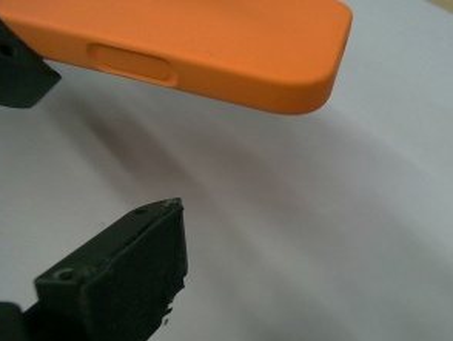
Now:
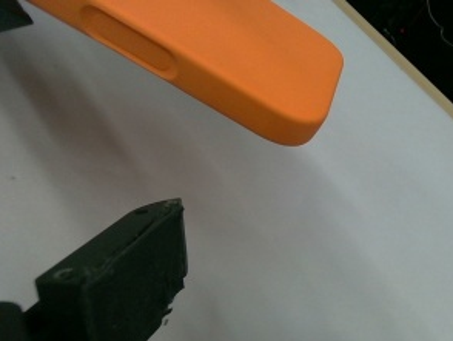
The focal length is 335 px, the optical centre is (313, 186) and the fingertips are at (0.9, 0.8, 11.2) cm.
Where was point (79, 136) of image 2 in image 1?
[143, 166]
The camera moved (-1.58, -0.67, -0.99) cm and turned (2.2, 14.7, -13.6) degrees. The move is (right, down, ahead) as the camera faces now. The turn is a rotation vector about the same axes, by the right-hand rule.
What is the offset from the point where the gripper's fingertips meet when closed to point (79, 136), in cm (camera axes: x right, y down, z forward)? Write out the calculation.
In image 1: (143, 166)
Lens distortion: small
With the camera's turn undone = (143, 166) rotated by (-2.2, -14.7, 13.6) degrees = (28, 118)
Shift in x = 28 − 79 = -51 px
Pixels from centre = 28 − 313 = -285 px
Depth = (focal length × move right − pixels from centre × move ahead) ÷ shift = (335 × (-1.58) − (-285) × (-0.99)) ÷ (-51) = (-529.3 − 282.15) ÷ (-51) = -811.45 ÷ (-51) = 15.9 cm
Right of the camera = (x − centre x) × depth ÷ focal length = (79 − 313) × 15.9 ÷ 335 = -11.1 cm
Down from the camera = (y − centre y) × depth ÷ focal length = (136 − 186) × 15.9 ÷ 335 = -2.4 cm
From the fingertips = (right, down, depth) − fingertips = (-11.1, -2.4, 15.9) − (0.9, 0.8, 11.2) = (-12.0, -3.2, 4.7) cm
Would the fingertips close on that exact spot? no
